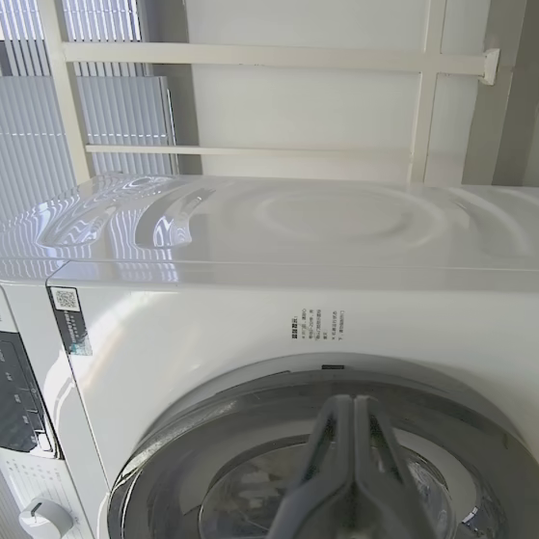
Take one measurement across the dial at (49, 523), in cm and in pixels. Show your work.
Physical size ≈ 5.1 cm
Opposite edges: (29, 503), (62, 536)
Size in the image = sqrt((62 - 29)^2 + (536 - 503)^2) = 47 px
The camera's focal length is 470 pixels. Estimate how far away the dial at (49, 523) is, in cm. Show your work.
Distance = focal length * physical size / size in the image = 470 * 5.1 / 47 = 51.0 cm
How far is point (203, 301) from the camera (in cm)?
38.9
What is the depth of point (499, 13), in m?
0.980
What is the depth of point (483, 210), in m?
0.594
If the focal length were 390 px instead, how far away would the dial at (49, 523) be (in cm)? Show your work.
Distance = focal length * physical size / size in the image = 390 * 5.1 / 47 = 42.3 cm
